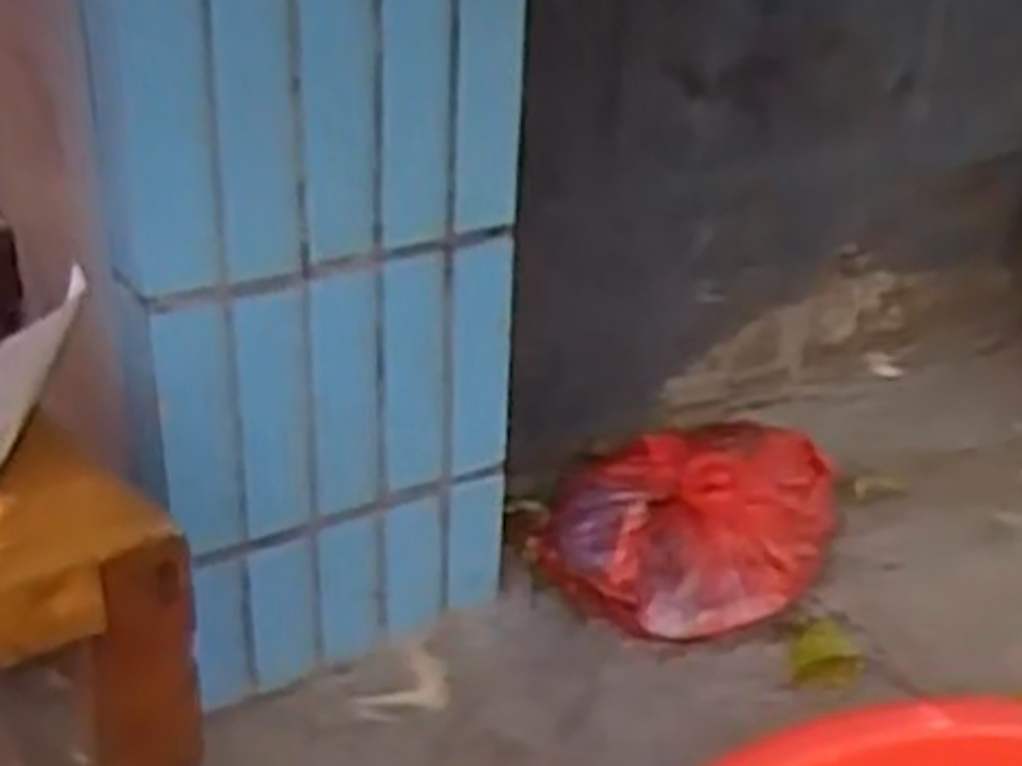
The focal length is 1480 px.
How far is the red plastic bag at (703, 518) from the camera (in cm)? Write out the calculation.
Opposite edges: (533, 532), (832, 530)
Physical span ≈ 26.4 cm
Apparent span = √((832 − 533)² + (532 − 530)²) = 299 px
Distance from the camera = focal length × physical span / apparent span = 1480 × 26.4 / 299 = 130.7 cm
